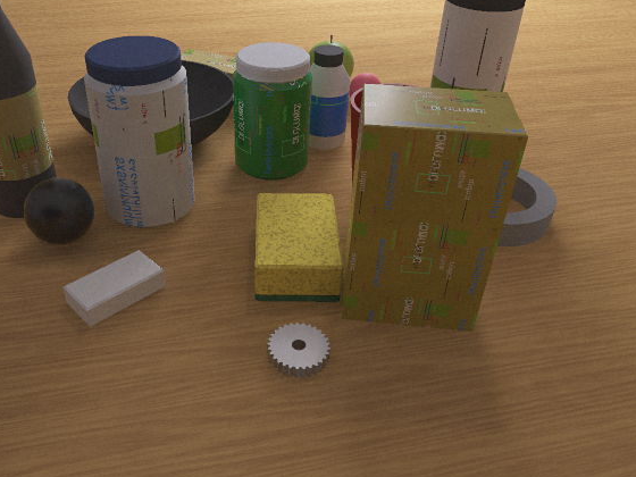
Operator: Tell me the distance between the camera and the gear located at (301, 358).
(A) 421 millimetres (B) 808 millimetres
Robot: (A)
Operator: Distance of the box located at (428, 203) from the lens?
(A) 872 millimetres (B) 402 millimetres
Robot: (B)
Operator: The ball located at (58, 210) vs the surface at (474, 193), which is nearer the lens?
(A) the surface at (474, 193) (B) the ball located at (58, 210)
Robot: (A)
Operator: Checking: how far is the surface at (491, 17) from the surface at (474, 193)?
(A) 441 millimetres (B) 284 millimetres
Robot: (B)
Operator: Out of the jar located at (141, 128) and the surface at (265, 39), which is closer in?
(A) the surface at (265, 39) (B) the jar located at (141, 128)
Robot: (B)
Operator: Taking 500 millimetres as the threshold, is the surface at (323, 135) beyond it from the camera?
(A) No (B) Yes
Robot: (B)
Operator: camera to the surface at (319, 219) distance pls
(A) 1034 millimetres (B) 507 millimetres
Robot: (B)
